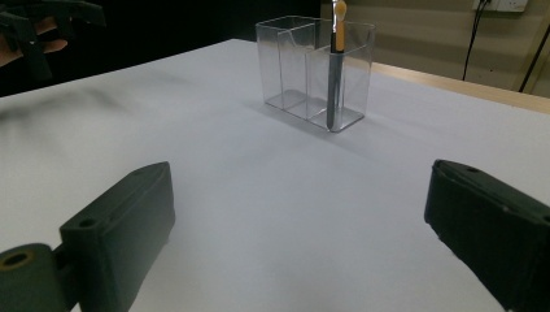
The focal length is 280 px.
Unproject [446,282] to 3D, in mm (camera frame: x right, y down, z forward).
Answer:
(100, 74, 163)

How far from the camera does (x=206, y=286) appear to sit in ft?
0.56

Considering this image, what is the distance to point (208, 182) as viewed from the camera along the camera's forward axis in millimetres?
255

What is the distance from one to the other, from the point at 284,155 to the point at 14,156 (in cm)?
30.7

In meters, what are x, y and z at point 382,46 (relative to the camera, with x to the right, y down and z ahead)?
(0.581, -0.591, 1.520)

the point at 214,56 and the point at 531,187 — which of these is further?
the point at 214,56

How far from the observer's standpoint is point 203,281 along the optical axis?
0.574 ft

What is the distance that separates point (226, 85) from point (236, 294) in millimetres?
349

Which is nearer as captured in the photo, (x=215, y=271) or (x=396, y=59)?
(x=215, y=271)

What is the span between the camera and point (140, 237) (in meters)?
0.06

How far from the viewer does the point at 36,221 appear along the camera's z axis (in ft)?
0.76

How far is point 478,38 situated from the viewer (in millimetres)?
1199

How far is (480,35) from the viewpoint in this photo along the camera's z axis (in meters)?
1.19

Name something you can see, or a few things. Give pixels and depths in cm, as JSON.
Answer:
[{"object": "orange-tipped brush", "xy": [337, 25], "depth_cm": 22.9}, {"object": "organizer", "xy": [315, 69], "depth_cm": 28.4}]

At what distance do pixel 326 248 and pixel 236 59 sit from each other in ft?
1.52

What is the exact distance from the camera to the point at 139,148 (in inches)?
12.25

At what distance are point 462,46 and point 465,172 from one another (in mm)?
1502

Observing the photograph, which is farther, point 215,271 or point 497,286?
point 215,271
